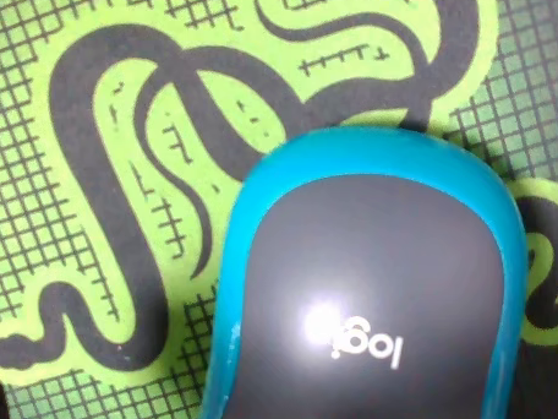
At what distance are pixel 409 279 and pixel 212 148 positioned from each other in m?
0.06

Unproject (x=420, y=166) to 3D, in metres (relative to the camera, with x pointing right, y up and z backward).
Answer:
(0.025, 0.008, -0.132)

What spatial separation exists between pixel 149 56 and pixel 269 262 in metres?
0.06

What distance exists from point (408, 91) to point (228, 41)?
0.04m

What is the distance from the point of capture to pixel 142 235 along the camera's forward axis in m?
0.16

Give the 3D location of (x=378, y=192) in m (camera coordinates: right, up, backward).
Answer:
(0.017, 0.003, -0.130)

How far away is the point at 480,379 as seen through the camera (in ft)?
0.43

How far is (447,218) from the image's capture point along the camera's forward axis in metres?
0.13

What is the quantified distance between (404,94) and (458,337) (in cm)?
5.3

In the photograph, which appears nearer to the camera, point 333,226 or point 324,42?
point 333,226

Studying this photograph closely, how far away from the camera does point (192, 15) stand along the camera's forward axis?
0.513ft

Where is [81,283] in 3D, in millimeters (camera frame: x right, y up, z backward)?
(-44, -17, -167)

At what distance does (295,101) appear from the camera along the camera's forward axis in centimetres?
15.7

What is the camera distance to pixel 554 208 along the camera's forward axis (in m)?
0.15

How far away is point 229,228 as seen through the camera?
0.14 metres

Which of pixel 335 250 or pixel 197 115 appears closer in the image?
pixel 335 250

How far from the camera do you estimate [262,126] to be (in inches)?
6.23

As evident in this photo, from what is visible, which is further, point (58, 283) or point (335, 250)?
point (58, 283)

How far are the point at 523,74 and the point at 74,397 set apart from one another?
0.398 ft

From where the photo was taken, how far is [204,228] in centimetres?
16.3
